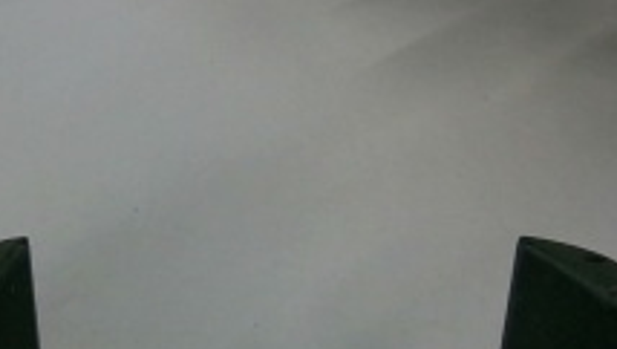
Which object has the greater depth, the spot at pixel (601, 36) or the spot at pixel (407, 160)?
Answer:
spot at pixel (601, 36)
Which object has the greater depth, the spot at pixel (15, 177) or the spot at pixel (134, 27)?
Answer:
spot at pixel (134, 27)
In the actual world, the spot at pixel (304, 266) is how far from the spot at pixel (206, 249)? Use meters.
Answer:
0.027
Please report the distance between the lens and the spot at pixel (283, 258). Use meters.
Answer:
0.170
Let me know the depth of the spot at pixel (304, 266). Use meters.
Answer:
0.169
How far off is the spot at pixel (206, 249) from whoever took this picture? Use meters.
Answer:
0.168
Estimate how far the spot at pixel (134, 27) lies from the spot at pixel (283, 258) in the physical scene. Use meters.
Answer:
0.108
